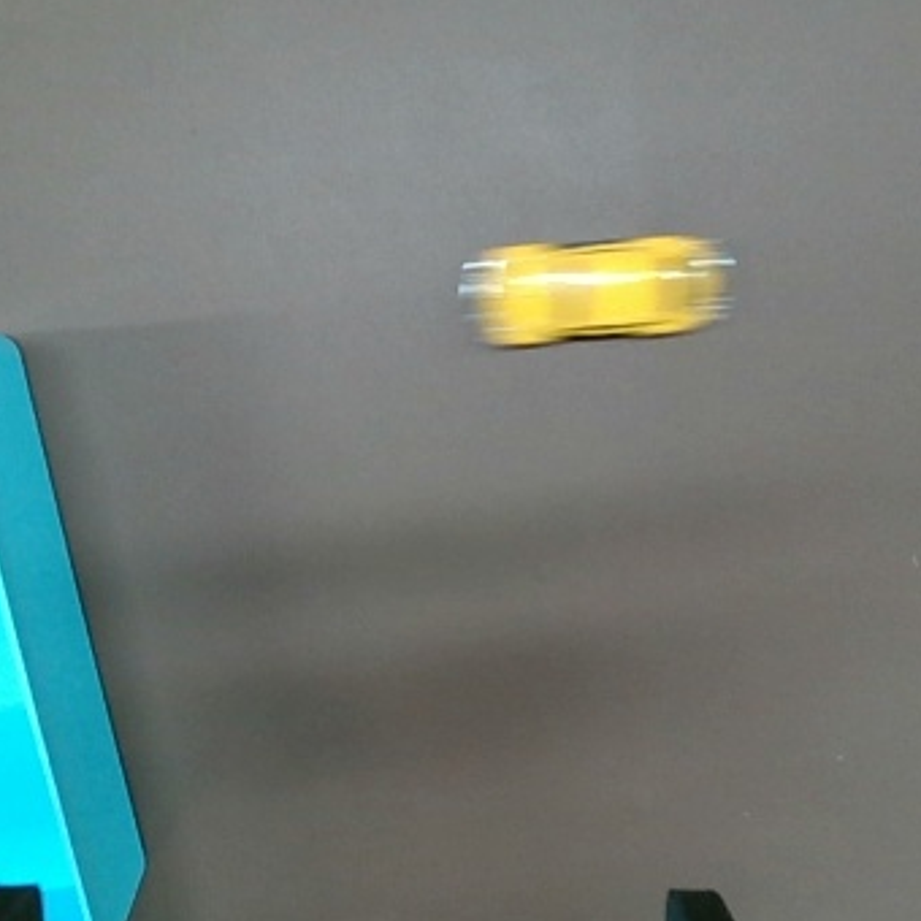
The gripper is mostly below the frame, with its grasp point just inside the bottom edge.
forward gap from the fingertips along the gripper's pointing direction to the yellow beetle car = 0.366 m
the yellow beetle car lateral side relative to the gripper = right
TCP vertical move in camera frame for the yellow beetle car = up
